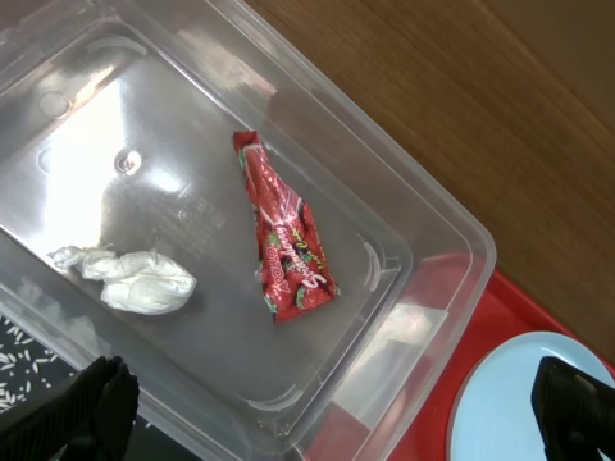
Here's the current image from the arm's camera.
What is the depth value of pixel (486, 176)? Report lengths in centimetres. Its depth is about 37.7 centimetres.
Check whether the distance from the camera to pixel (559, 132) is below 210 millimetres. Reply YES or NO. NO.
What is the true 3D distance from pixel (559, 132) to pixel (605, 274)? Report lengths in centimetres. I get 15.2 centimetres.
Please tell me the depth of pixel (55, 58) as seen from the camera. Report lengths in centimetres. About 29.4 centimetres from the camera.
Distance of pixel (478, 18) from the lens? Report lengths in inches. 16.0 inches.
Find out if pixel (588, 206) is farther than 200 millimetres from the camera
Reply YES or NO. YES.
